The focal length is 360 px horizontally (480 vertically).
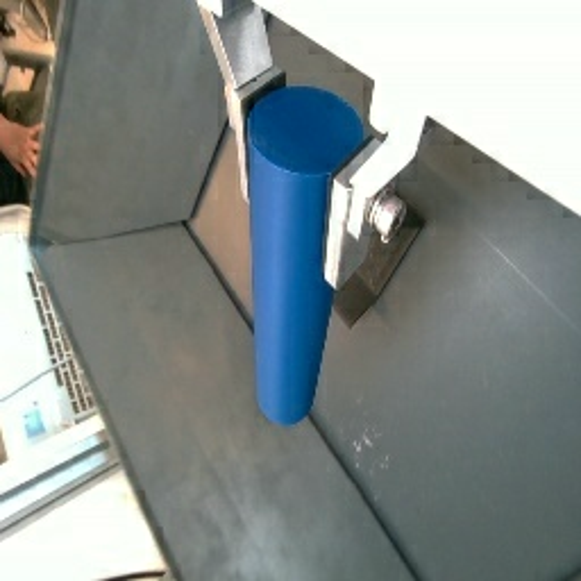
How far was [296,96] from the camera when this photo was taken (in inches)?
5.42

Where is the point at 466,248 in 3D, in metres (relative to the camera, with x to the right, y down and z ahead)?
(0.172, -0.030, 0.333)

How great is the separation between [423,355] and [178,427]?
302 millimetres

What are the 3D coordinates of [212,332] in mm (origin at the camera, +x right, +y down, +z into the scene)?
(-99, 44, 490)

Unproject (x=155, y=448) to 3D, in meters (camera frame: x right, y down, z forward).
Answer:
(-0.161, 0.148, 0.441)

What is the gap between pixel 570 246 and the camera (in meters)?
0.288

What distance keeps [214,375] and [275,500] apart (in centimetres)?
14.1

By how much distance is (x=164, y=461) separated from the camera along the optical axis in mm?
435

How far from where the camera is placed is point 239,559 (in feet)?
1.300

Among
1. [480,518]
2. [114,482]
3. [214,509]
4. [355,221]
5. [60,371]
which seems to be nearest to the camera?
[355,221]

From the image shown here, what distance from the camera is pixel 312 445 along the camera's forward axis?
434 millimetres

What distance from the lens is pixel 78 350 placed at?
19.35 inches

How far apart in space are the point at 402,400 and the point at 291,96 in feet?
1.022

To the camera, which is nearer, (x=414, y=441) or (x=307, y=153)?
(x=307, y=153)

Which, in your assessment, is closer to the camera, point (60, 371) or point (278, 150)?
point (278, 150)

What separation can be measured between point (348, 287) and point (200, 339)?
0.216m

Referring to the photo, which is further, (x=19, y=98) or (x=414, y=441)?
(x=19, y=98)

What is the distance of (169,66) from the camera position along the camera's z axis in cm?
45.2

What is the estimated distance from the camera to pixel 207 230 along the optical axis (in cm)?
53.1

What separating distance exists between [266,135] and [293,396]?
4.84 inches

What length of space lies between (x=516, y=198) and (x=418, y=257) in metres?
0.091

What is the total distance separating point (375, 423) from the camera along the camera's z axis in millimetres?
403

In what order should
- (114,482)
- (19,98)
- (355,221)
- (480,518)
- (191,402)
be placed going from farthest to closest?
1. (19,98)
2. (114,482)
3. (191,402)
4. (480,518)
5. (355,221)
